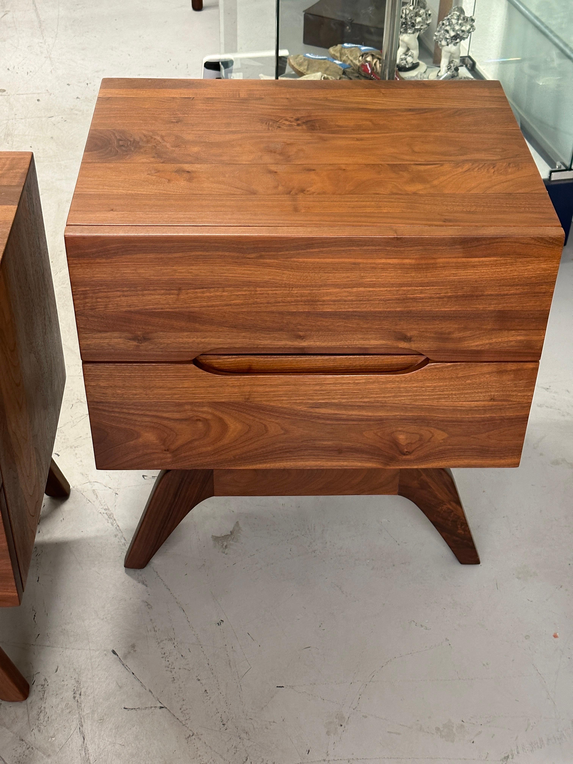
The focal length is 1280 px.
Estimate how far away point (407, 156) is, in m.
1.54
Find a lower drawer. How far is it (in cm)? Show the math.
Location: (306, 416)
Endpoints: (89, 416), (526, 416)
Size in the image = 526 - 89 = 437 px
Physical size ≈ 52.9 cm
Distance from the camera = focal length × physical size / size in the image = 1280 × 52.9 / 437 = 154.9 cm
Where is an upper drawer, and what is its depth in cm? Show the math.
Location: (310, 295)
Endpoints: (73, 291), (551, 295)
Size in the image = √((551 - 73)² + (295 - 291)²) = 478 px
Physical size ≈ 54.1 cm
Distance from the camera = focal length × physical size / size in the image = 1280 × 54.1 / 478 = 144.9 cm
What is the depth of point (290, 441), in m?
1.57
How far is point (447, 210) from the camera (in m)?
1.45
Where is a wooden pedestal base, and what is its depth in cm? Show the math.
Location: (302, 481)
Endpoints: (146, 506), (458, 496)
Size in the image = √((458 - 146)² + (506 - 496)²) = 312 px
Physical size ≈ 42.8 cm
Distance from the camera = focal length × physical size / size in the image = 1280 × 42.8 / 312 = 175.6 cm
